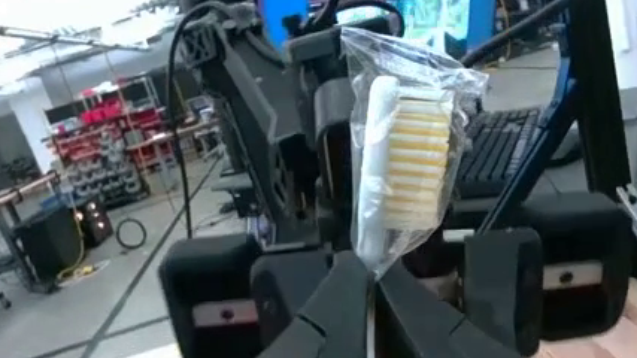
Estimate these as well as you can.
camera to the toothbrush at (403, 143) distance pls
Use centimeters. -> About 10.4 centimeters
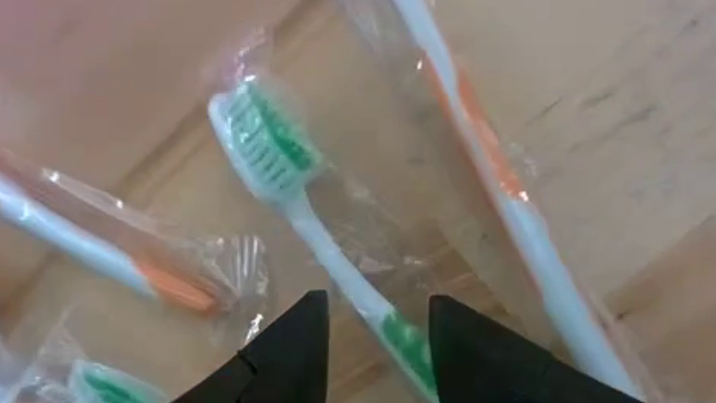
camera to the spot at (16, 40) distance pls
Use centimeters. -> About 13.1 centimeters
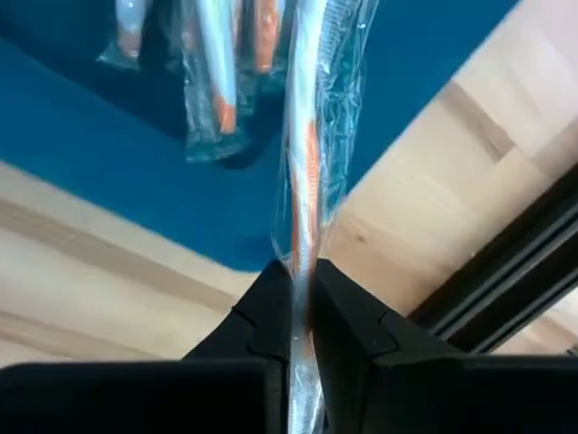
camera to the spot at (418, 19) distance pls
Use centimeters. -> About 14.3 centimeters
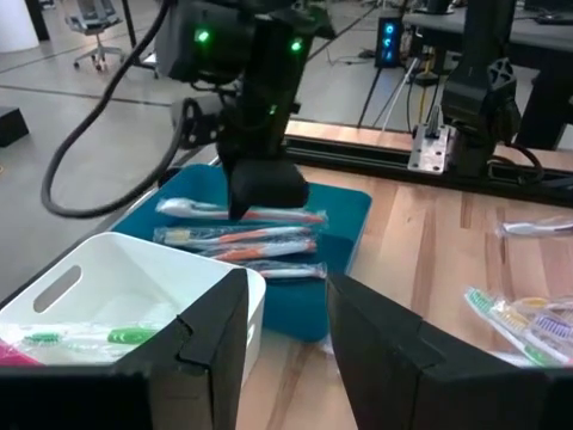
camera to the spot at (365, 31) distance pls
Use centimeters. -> About 521.1 centimeters
